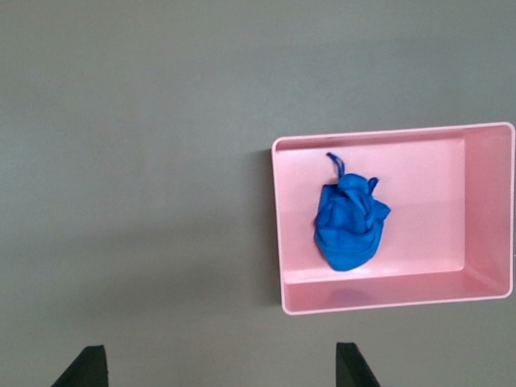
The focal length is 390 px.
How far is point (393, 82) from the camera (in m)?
0.587
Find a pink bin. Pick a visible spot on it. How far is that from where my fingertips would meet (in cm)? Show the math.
Where the fingertips would meet: at (221, 351), depth: about 16.4 cm
Pink bin: at (447, 178), depth: about 60.5 cm
Forward = object depth - fingertip depth = 60.5 - 16.4 = 44.1 cm
Right of the fingertips: about 32.4 cm
Down from the fingertips: about -10.9 cm
Distance = sqrt(forward^2 + right^2 + down^2) = sqrt(44.1^2 + 32.4^2 + (-10.9)^2) = 55.8 cm
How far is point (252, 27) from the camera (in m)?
0.575
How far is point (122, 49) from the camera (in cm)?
57.8
